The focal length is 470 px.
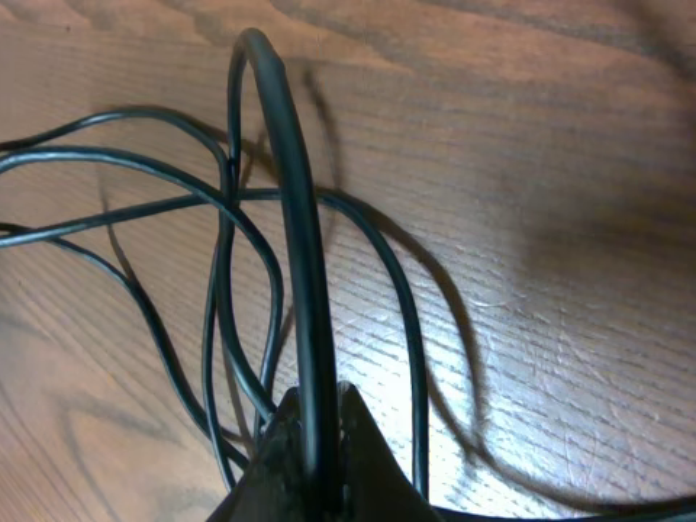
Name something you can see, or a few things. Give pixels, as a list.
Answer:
- cables (295,218)

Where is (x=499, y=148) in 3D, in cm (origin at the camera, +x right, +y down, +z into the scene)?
(4.5, -3.4, 14.5)

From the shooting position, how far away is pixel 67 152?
9.57 inches

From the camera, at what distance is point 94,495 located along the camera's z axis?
25.8cm

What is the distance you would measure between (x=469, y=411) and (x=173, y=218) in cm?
15.1

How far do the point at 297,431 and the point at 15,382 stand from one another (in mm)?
315

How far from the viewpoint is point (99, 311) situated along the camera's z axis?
0.247m

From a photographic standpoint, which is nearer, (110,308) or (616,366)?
(616,366)

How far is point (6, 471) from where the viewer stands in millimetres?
311

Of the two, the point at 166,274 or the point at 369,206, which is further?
the point at 166,274

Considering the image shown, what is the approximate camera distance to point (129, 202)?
0.230 meters

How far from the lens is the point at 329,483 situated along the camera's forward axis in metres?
0.063

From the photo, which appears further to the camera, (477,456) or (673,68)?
(477,456)

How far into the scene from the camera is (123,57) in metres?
0.227

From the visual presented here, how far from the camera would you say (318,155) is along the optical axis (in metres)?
0.176

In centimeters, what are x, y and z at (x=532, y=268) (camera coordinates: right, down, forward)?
(5.4, 0.2, 14.2)

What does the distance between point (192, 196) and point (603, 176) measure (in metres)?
0.158

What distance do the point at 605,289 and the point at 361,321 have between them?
0.250ft
